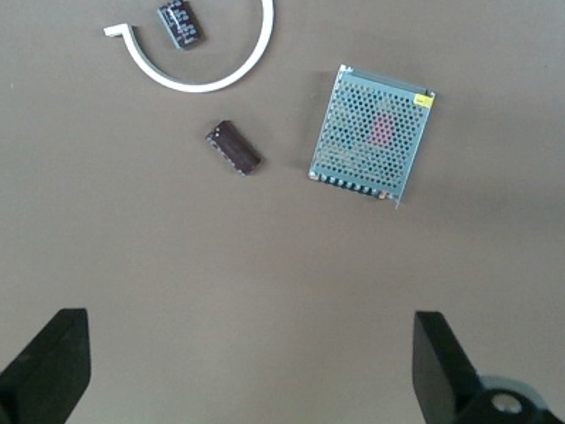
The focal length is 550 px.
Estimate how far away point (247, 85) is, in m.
0.61
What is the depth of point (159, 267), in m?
0.66
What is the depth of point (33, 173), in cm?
64.3
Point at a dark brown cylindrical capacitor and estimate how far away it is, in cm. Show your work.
Location: (234, 146)
Edge pixels: (214, 127), (256, 169)
Span in pixels = √((256 − 214)² + (169 − 127)²) = 59 px
Physical span ≈ 6.5 cm
Distance from the camera = focal length × physical span ÷ span in pixels = 550 × 6.5 ÷ 59 = 60.6 cm
